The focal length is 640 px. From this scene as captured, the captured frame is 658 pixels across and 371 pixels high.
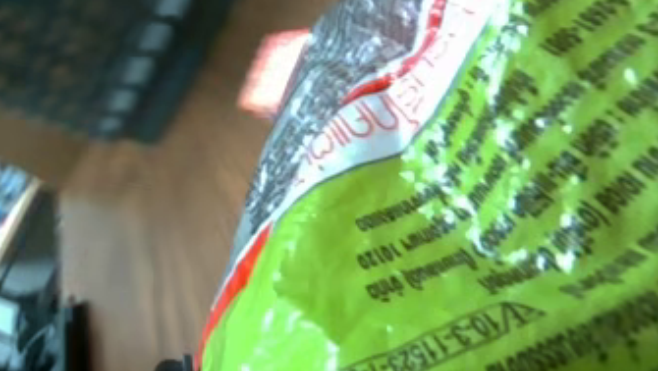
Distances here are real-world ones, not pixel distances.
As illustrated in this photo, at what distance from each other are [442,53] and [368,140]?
15 millimetres

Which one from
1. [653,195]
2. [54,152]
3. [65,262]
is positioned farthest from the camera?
[54,152]

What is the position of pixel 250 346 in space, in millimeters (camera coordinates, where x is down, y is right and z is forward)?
(19, -9, 75)

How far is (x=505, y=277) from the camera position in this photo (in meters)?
0.07

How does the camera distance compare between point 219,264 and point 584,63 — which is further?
point 219,264

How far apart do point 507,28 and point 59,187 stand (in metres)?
0.97

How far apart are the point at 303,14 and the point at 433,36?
14.44 inches

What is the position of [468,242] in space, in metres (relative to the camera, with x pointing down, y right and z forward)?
(0.006, 0.015, 0.077)

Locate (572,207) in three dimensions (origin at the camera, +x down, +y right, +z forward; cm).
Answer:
(0.2, 2.6, 7.6)

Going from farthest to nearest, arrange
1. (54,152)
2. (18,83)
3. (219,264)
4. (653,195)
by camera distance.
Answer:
(54,152) → (18,83) → (219,264) → (653,195)

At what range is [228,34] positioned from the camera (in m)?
0.55

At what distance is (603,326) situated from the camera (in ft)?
0.23

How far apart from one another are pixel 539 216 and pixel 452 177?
0.034 ft

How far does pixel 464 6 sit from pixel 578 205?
1.18 inches

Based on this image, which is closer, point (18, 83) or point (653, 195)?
point (653, 195)

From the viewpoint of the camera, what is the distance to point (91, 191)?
2.518ft

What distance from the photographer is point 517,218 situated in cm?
7.6

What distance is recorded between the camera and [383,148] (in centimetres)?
8.3

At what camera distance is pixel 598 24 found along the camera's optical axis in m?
0.08

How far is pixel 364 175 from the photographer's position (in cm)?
8.2

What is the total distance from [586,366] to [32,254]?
274.8 centimetres

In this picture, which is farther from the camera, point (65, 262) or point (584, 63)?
point (65, 262)

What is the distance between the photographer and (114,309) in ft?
1.72
